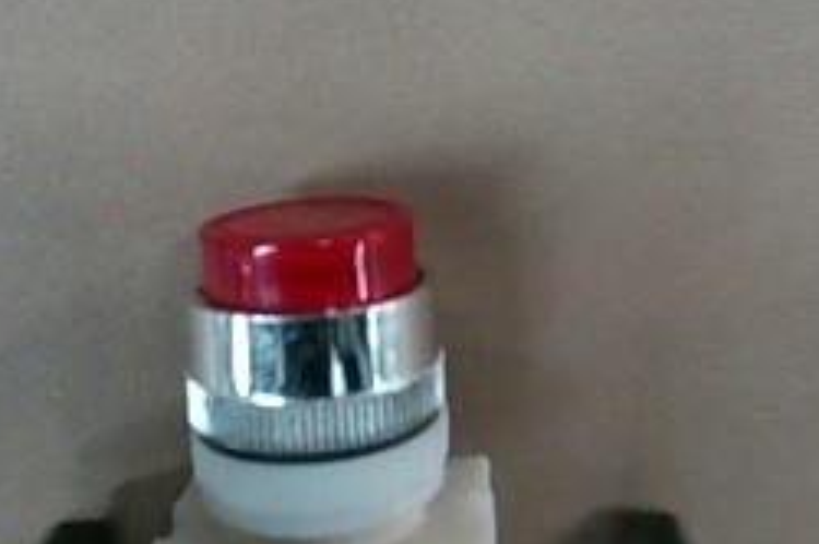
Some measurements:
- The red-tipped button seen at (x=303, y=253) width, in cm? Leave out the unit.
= 2.2
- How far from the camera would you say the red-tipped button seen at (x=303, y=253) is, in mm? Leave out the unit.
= 128
